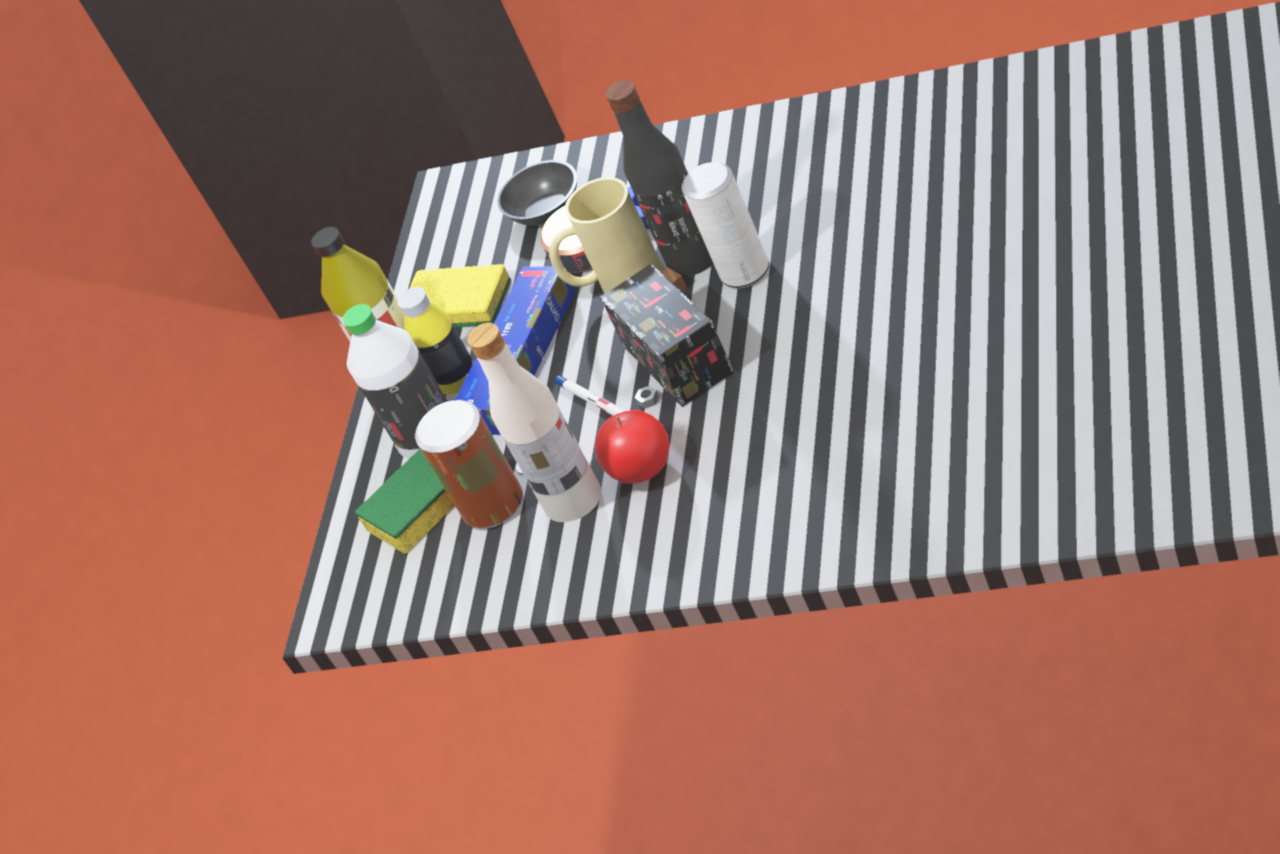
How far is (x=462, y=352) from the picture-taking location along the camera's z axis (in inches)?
92.54

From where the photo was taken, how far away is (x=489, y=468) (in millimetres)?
2167

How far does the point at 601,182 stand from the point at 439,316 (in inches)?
8.63

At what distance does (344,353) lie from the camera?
3.888m

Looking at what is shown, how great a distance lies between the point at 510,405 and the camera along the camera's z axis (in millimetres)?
2081

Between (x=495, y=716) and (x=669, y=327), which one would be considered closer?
(x=669, y=327)

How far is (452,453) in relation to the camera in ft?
7.007

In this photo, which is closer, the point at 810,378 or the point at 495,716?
the point at 810,378

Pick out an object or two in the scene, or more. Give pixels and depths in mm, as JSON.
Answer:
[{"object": "bottle", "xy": [658, 183], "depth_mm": 2282}]

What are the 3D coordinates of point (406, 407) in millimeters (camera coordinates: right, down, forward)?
(-235, -20, 2267)

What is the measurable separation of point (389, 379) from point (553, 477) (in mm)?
216

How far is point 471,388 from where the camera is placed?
7.562 feet

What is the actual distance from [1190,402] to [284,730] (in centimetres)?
172.2

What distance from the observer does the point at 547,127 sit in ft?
13.168

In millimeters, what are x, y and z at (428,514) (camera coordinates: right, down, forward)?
(-209, 86, 2230)

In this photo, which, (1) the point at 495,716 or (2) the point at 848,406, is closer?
(2) the point at 848,406

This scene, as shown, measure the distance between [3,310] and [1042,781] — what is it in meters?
2.390

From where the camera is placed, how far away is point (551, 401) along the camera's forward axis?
2.104 metres
